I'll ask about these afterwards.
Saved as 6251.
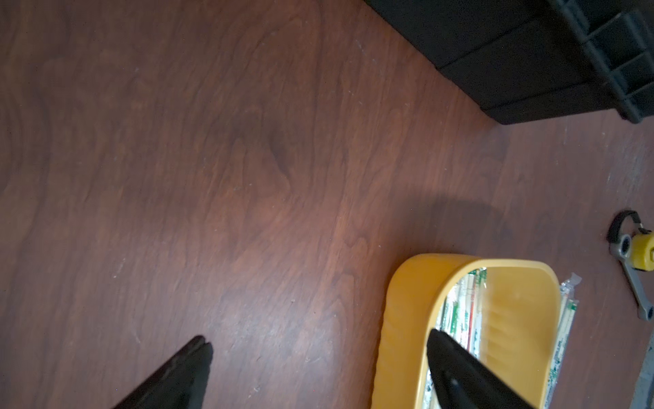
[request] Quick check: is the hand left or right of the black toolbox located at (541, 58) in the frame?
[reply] left
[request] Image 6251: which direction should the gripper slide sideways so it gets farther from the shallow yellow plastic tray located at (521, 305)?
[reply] left
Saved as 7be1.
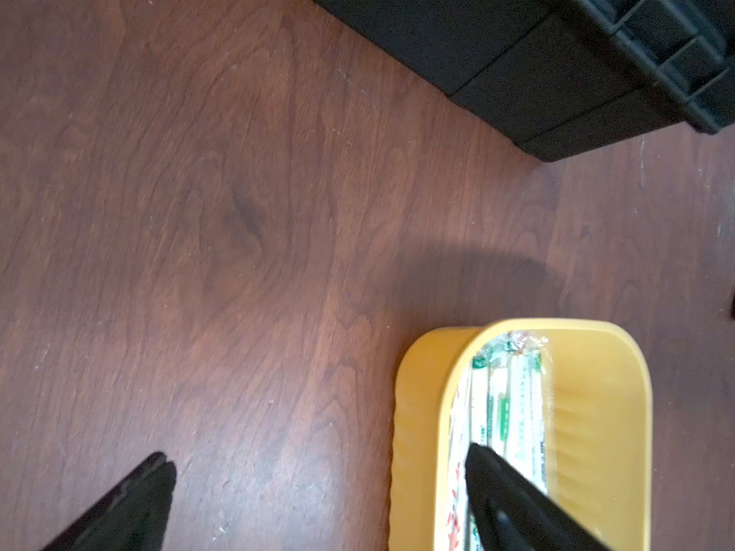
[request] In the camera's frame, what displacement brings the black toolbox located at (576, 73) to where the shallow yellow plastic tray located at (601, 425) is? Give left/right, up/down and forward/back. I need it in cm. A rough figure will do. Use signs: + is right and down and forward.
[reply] (6, 21, 5)
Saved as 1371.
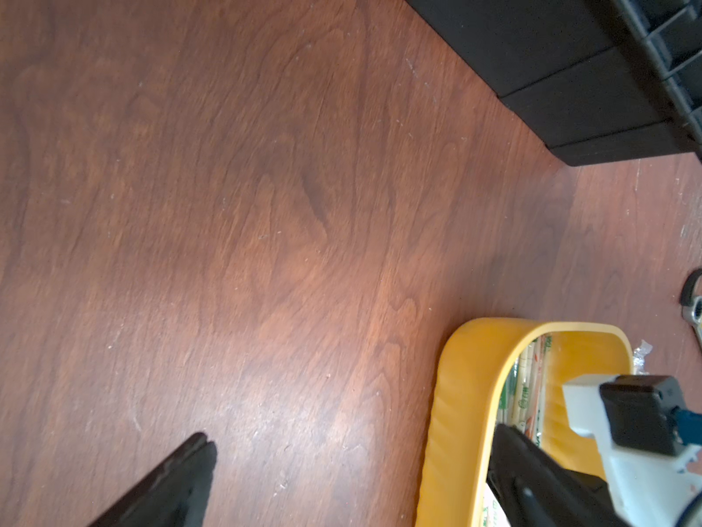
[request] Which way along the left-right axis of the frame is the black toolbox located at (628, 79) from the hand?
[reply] right
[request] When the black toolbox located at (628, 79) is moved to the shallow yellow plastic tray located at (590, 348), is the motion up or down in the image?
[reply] down
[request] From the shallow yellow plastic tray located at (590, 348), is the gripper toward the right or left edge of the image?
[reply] left
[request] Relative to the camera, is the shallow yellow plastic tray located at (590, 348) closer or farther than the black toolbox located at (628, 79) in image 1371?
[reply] farther
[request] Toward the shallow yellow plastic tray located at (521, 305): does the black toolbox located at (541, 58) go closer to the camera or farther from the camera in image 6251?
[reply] farther
